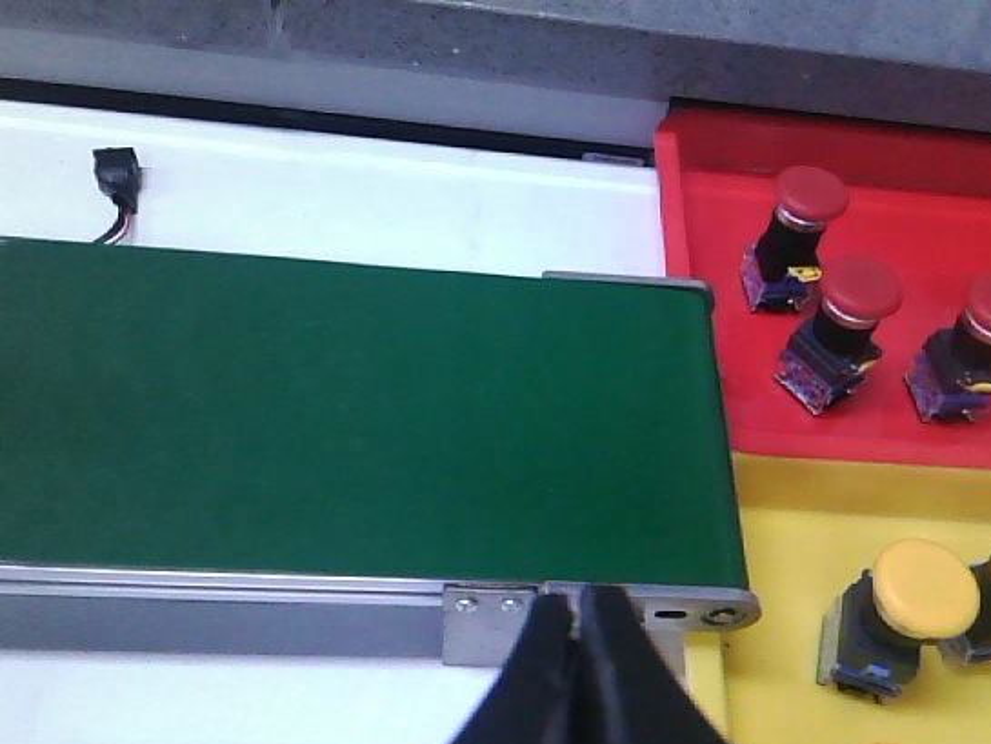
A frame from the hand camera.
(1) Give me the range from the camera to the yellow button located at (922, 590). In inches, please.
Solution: About 13 inches from the camera.
